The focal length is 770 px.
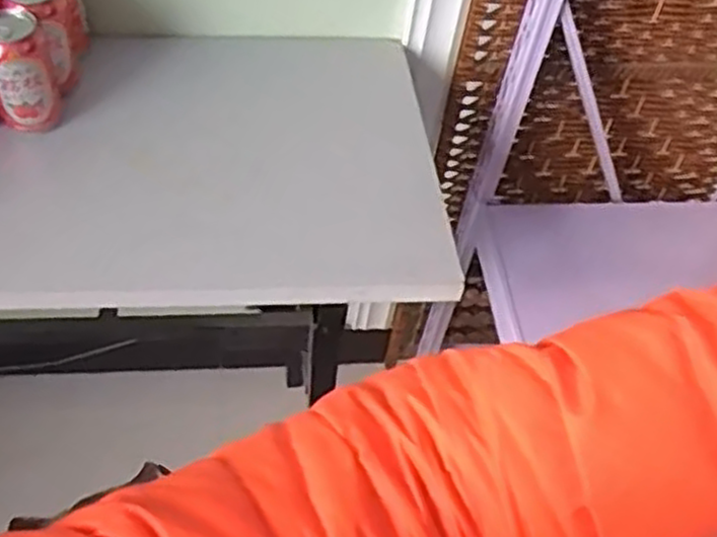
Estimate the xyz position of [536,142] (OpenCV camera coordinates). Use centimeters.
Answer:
(25.2, -17.9, 112.3)

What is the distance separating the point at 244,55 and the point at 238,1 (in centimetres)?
15.7

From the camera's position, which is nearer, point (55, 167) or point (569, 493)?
point (569, 493)

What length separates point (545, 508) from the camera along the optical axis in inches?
10.03

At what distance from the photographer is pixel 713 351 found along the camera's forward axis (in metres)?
0.25

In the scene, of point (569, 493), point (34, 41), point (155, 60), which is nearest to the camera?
point (569, 493)

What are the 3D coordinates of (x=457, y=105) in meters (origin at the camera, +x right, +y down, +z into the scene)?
(0.131, -0.216, 1.045)

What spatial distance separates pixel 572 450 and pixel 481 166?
0.85m

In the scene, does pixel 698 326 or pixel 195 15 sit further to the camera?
pixel 195 15

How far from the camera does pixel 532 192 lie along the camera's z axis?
118.9 cm

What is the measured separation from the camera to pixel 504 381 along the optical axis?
0.887 ft

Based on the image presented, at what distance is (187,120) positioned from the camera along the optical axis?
2.808ft

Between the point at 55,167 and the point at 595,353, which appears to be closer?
the point at 595,353

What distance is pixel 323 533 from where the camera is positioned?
24.0cm

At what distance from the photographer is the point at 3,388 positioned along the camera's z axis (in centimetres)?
149.3

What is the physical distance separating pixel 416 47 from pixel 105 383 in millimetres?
975

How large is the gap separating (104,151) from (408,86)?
0.35 m

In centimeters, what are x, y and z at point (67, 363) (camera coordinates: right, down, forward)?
(-56.3, 18.3, 144.7)

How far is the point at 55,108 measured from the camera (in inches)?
30.82

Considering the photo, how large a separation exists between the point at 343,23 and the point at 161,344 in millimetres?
684

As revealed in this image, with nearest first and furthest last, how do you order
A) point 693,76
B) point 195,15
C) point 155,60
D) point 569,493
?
point 569,493 → point 155,60 → point 195,15 → point 693,76

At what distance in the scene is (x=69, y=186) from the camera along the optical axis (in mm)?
797

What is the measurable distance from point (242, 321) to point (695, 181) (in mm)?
766
